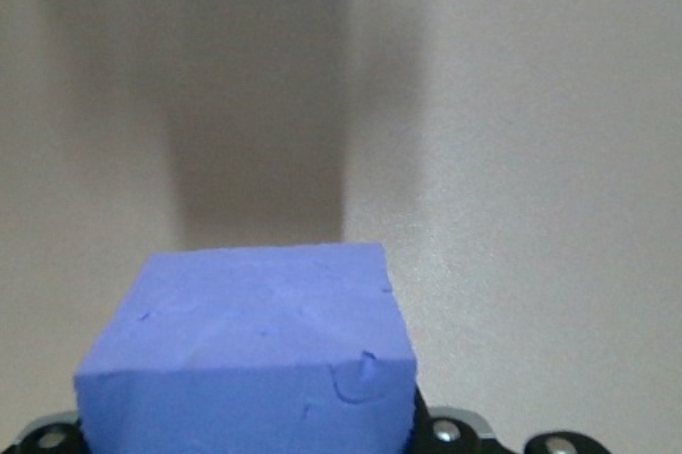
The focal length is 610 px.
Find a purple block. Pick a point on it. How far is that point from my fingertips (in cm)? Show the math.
Where the fingertips would meet: pixel (265, 369), depth ≈ 16.4 cm
Purple block: pixel (244, 385), depth ≈ 11.2 cm
Ahead = object depth − fingertip depth = 11.2 − 16.4 = -5.2 cm
Right of the fingertips ≈ 0.0 cm
Down from the fingertips ≈ -1.6 cm
Total distance = √(ahead² + right² + down²) = √((-5.2)² + 0.0² + (-1.6)²) = 5.4 cm
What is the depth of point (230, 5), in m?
0.236
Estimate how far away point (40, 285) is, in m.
0.253
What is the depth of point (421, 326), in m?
0.247
